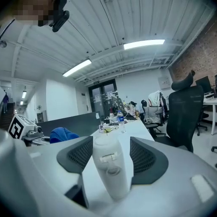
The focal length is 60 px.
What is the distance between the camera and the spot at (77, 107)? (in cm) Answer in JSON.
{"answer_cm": 308.9}
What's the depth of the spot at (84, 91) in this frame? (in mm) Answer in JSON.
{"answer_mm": 3732}
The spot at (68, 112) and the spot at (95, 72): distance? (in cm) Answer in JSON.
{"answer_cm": 214.9}
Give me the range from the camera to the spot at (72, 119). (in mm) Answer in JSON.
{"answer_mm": 484}
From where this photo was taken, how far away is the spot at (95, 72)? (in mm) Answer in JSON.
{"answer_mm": 2704}
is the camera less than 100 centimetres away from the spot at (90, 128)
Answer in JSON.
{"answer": true}
